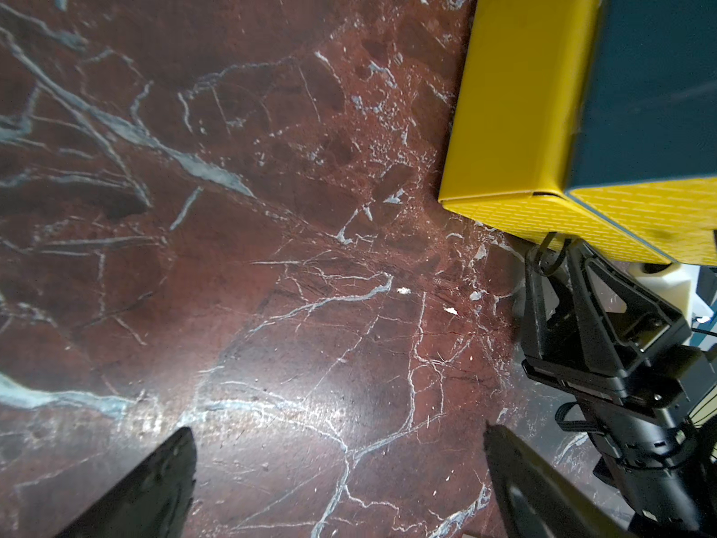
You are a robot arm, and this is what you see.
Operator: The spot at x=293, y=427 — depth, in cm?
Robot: Its depth is about 16.9 cm.
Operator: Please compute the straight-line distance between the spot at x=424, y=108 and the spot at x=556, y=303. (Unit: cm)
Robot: Straight line: 19.8 cm.
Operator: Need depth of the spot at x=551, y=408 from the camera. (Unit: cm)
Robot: Close to 32.9 cm.
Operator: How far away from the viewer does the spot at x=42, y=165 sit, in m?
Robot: I'd say 0.103 m.
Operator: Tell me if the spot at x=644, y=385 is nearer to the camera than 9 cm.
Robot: no
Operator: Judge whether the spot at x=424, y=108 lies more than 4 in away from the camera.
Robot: yes
